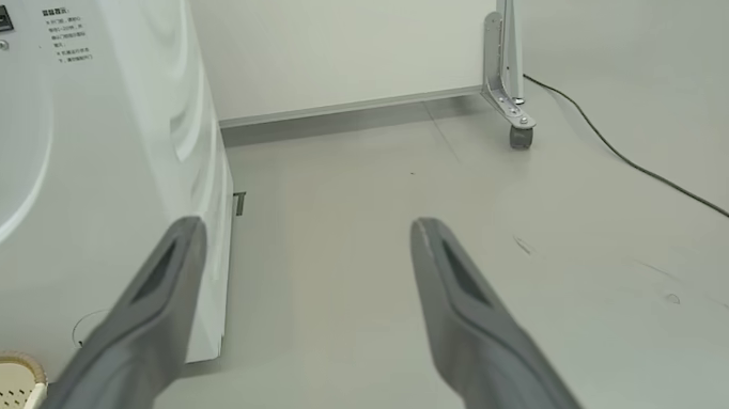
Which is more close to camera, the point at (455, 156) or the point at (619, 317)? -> point at (619, 317)
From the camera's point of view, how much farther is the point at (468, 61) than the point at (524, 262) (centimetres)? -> 28.9
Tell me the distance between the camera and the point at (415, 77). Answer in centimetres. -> 106.0
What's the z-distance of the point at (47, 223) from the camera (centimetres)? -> 44.9
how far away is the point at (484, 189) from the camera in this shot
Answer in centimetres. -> 91.6
